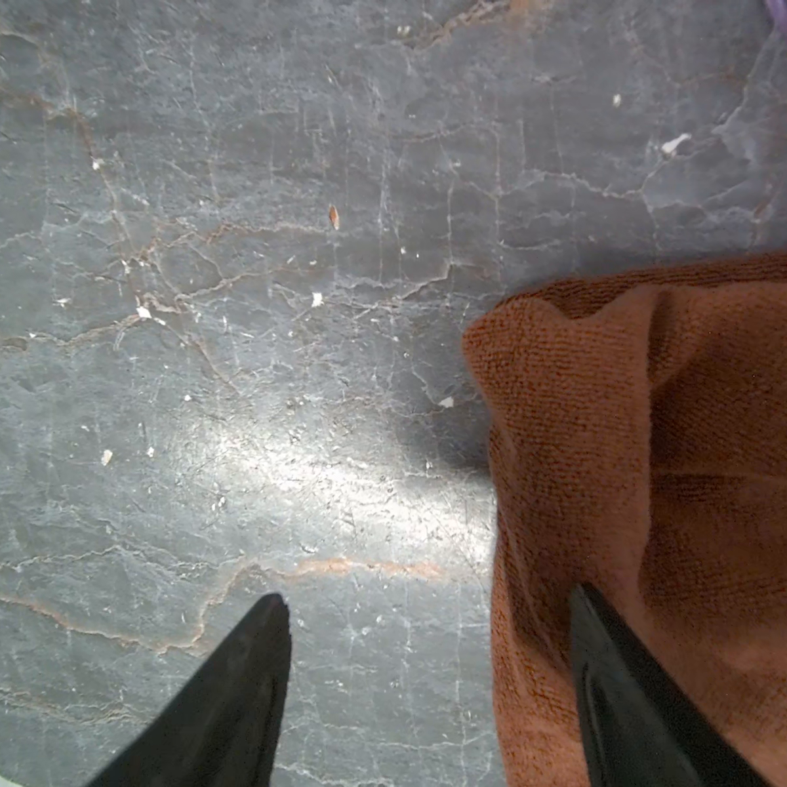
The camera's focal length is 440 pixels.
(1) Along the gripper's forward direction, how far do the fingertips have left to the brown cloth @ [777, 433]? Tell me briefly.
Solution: Close to 17 mm.
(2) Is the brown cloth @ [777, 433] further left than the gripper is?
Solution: No.
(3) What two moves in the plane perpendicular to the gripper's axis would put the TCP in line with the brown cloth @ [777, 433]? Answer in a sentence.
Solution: You'd move 74 mm to the right and 38 mm up.
